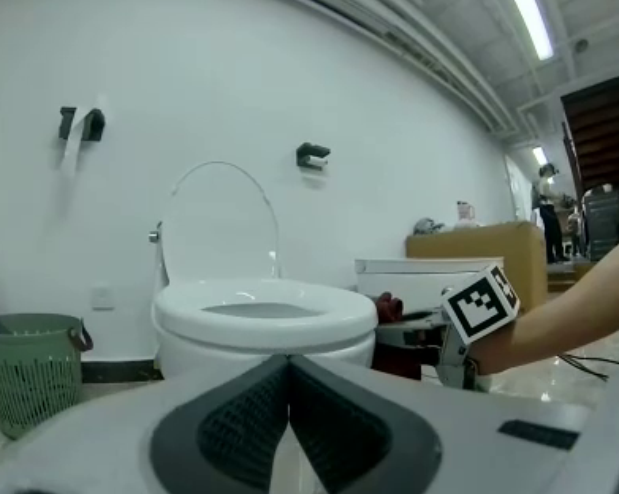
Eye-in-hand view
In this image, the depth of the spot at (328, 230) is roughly 1.4 metres.
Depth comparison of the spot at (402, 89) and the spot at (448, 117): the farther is the spot at (448, 117).
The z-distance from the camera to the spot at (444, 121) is 2.4 metres.
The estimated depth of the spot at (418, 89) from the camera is 2.2 metres.
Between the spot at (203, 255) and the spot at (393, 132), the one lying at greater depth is the spot at (393, 132).
